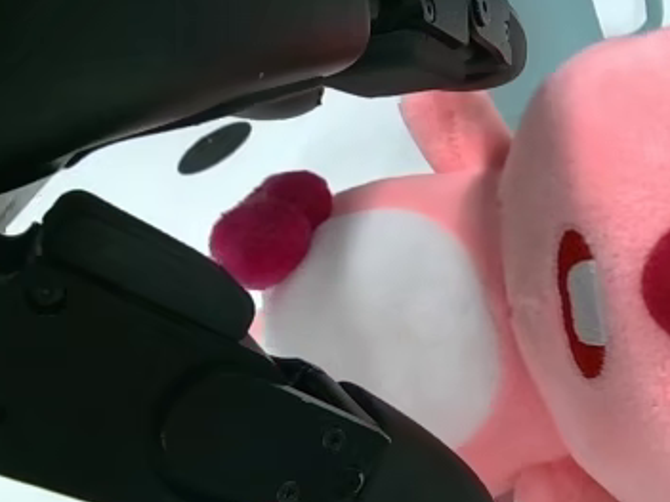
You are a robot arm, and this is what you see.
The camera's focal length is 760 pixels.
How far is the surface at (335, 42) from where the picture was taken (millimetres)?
89 millimeters
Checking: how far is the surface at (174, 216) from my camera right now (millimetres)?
451 millimeters
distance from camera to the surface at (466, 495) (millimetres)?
120 millimeters
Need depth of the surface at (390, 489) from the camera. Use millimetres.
109 millimeters
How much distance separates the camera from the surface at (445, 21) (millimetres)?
128 millimeters
